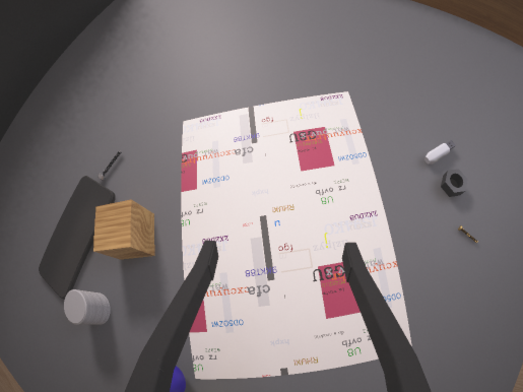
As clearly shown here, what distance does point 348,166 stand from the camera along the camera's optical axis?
29.2 cm

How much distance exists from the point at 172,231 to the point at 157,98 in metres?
0.198

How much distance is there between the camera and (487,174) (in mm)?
259

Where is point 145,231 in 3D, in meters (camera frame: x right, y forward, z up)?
(-0.121, 0.284, -0.038)

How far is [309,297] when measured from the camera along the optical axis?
25.3 centimetres

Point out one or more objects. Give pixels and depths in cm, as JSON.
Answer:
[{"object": "plug", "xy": [439, 152], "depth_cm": 26.7}, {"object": "bolt", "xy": [467, 234], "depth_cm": 23.9}, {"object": "block", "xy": [124, 231], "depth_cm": 25.6}, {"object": "cylinder", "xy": [86, 308], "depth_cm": 24.1}, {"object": "nut", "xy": [459, 181], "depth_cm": 25.8}, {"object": "phone", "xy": [73, 236], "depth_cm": 31.1}]

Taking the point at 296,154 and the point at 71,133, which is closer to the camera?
the point at 296,154

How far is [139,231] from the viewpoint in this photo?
272 mm

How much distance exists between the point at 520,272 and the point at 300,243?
25.1 cm

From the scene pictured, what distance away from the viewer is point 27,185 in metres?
0.373

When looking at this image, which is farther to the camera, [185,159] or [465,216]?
[185,159]

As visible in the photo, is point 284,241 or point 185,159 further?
point 185,159

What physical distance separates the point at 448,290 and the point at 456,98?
244mm

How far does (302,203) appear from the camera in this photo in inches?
11.27

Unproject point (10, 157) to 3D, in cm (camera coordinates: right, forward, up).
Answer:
(-49.5, 41.3, 7.2)

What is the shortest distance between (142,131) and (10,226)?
0.294m

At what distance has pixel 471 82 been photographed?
0.305 meters

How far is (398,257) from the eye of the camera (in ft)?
0.822
